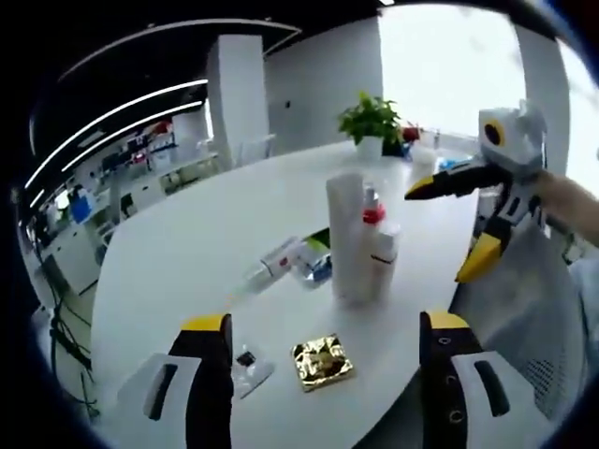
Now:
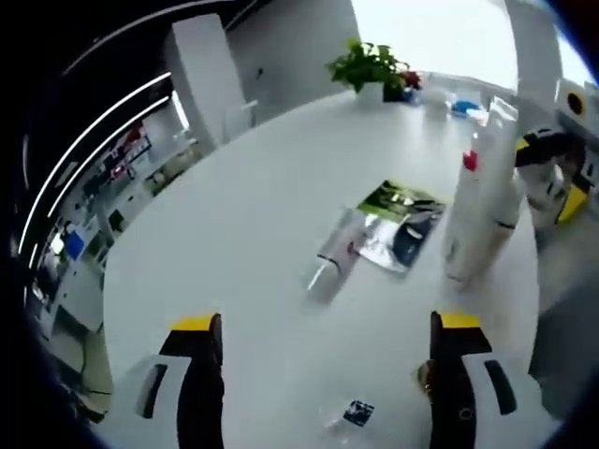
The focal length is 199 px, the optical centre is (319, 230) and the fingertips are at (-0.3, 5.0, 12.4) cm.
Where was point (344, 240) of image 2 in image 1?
[281, 256]
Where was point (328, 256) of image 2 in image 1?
[267, 263]
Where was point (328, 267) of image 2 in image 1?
[264, 271]
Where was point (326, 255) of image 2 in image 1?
[266, 262]
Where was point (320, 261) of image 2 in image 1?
[261, 265]
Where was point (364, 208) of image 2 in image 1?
[308, 240]
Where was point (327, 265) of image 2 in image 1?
[264, 269]
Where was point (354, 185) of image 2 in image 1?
[317, 221]
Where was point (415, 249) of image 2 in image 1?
[328, 273]
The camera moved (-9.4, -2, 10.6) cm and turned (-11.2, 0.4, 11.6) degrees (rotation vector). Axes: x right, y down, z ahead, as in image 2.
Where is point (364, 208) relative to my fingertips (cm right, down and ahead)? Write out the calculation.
Match in image 1: (308, 240)
Lens distortion: small
With the camera's turn undone = (308, 240) rotated by (11.2, -0.4, -11.6) degrees = (305, 203)
Disparity in x = 305 − 364 = -59 px
Pixels from centre = 305 − 319 = -14 px
Depth = (focal length × move right − pixels from centre × move ahead) ÷ disparity = (199 × (-9.4) − (-14) × 10.6) ÷ (-59) = (-1870.6 − (-148.4)) ÷ (-59) = -1722.2 ÷ (-59) = 29.2 cm
Right of the camera ≈ 6.7 cm
Down from the camera ≈ -3.4 cm
Offset = (right, down, depth) − fingertips = (6.7, -3.4, 29.2) − (-0.3, 5.0, 12.4) = (7.0, -8.4, 16.8) cm
Between the fingers? no
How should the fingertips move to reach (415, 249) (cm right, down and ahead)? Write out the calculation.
Match in image 1: (328, 273)
Lens distortion: too large to triangulate
Estimated depth ≈ 22.1 cm
Right of the camera ≈ 11.6 cm
Down from the camera ≈ 2.3 cm
Offset = (right, down, depth) − fingertips = (11.6, 2.3, 22.1) − (-0.3, 5.0, 12.4) = (11.9, -2.7, 9.7) cm
Between the fingers? no
